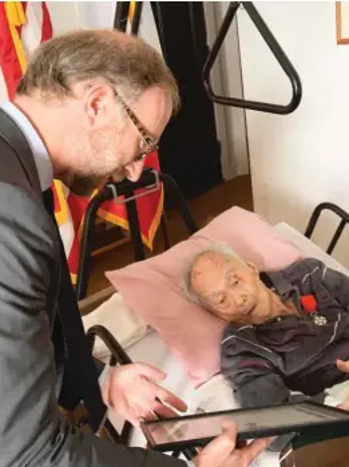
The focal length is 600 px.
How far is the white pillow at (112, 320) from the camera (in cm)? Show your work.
Edge pixels: (93, 353), (141, 318)
Real span ≈ 18.3 cm
Span in the image = √((141 − 93)² + (353 − 318)²) = 59 px
Distance = focal length × real span ÷ span in the image = 600 × 18.3 ÷ 59 = 186.1 cm
